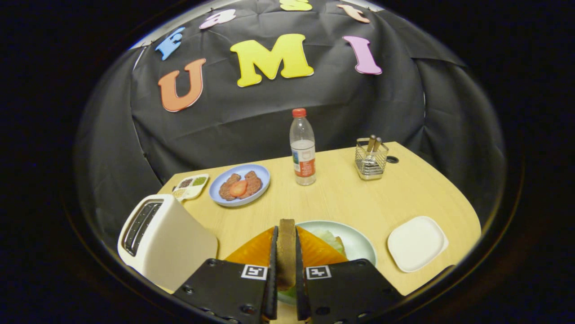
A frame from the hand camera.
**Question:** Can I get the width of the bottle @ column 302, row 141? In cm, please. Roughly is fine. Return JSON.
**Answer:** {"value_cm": 6}

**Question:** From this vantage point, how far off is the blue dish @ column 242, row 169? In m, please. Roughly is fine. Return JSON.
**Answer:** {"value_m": 0.50}

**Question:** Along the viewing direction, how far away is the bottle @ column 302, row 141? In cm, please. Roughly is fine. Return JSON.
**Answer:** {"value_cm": 34}

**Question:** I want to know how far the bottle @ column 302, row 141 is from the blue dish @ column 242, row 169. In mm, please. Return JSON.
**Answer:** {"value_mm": 269}

